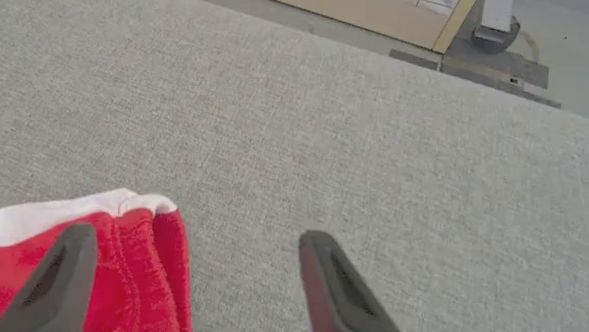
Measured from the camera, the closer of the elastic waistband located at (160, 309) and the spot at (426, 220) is the elastic waistband located at (160, 309).
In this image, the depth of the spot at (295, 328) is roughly 187 mm.
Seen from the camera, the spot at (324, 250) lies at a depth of 105 mm.
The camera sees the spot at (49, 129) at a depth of 212 mm.
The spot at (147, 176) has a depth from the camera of 208 mm.
